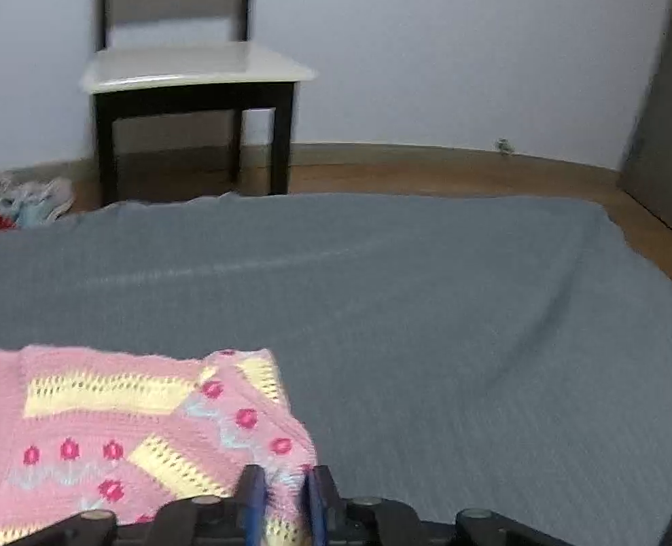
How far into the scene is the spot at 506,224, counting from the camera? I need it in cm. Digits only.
33.6
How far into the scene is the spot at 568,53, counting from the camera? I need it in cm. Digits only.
161.5
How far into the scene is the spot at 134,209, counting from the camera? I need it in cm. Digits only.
28.1
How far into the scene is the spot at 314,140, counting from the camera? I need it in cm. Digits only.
150.6
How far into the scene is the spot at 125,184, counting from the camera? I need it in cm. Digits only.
125.4
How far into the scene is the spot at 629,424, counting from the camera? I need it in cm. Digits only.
20.5
